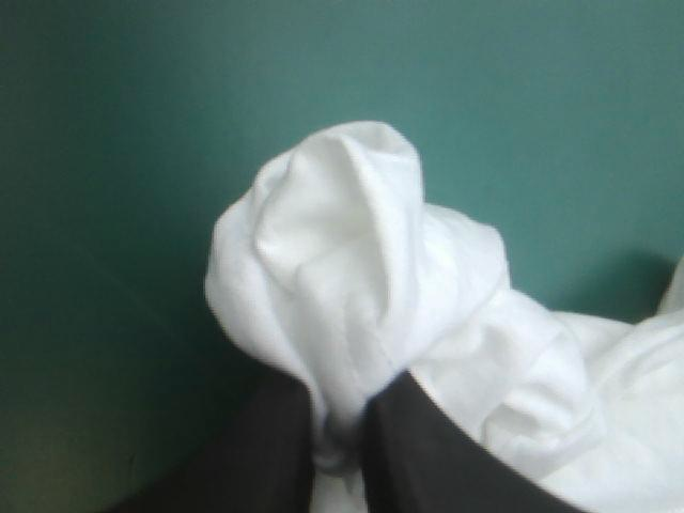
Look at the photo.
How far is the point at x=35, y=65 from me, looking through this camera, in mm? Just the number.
173

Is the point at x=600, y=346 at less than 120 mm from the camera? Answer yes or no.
no

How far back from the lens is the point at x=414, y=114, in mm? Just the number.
186

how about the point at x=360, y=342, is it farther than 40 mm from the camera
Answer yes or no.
yes

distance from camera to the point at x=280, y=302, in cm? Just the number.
10.1

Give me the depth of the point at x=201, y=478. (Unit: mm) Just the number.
65

